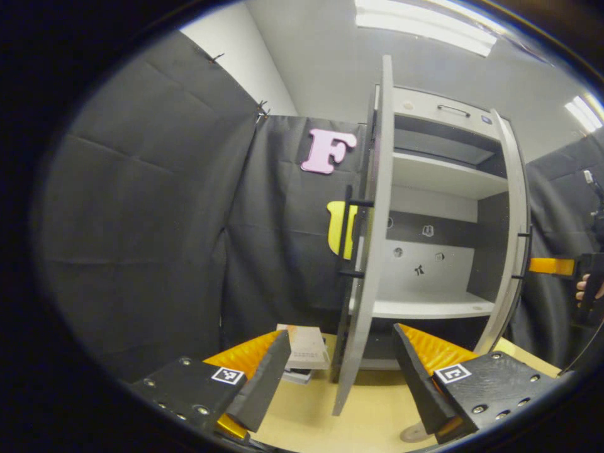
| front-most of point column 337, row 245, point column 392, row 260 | Point column 392, row 260 |
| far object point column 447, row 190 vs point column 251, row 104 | Point column 251, row 104 |
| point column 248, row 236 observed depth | 1011 mm |
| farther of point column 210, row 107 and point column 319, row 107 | Point column 319, row 107 |
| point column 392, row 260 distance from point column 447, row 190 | 381 mm |
